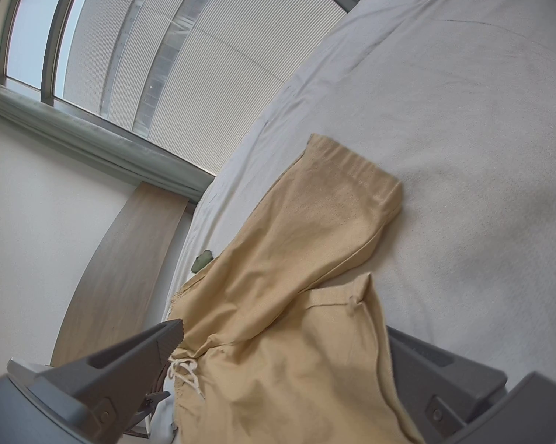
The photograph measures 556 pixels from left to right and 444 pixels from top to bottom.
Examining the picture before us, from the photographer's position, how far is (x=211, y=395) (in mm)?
222

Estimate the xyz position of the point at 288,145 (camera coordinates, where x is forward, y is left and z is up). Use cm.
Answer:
(37.7, -2.3, 15.6)

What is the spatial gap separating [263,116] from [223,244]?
0.630 meters

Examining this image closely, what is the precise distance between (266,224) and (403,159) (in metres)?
0.186

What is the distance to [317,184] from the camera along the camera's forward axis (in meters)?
0.209

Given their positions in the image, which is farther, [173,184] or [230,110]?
[173,184]

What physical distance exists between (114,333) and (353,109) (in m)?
1.178

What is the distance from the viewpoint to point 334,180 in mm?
197

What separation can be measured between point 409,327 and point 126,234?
4.272 feet

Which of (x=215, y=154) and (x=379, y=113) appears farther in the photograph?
(x=215, y=154)

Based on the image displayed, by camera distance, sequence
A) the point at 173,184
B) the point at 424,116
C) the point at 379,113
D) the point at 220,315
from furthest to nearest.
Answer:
the point at 173,184, the point at 220,315, the point at 379,113, the point at 424,116

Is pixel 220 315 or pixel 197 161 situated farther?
pixel 197 161

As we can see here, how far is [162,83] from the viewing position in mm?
891

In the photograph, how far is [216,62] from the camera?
84.9cm

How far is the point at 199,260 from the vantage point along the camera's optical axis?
18.89 inches

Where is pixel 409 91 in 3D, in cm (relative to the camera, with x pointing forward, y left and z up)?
(16.1, -14.6, 14.3)

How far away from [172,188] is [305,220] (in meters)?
1.356

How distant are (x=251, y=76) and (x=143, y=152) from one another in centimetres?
82.8

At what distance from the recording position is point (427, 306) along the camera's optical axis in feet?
0.293

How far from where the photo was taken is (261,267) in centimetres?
22.7

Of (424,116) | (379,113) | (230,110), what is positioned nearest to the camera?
(424,116)

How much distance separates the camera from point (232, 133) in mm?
1154

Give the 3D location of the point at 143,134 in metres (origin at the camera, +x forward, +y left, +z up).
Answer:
(1.111, 0.954, 0.634)
